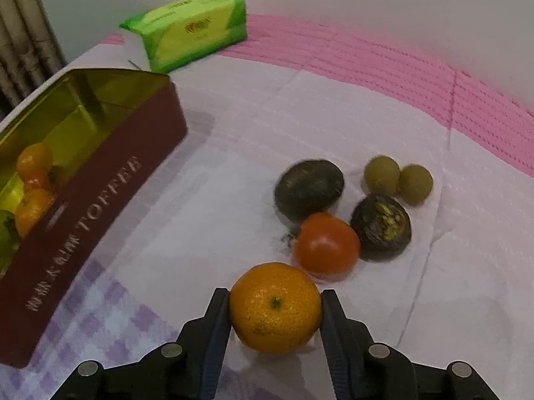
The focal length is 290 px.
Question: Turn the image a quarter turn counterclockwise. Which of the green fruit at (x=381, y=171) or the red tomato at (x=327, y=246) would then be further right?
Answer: the red tomato

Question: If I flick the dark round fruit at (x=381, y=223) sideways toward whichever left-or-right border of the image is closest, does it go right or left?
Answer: right

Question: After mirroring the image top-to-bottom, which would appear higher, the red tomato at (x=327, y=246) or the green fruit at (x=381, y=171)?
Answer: the red tomato

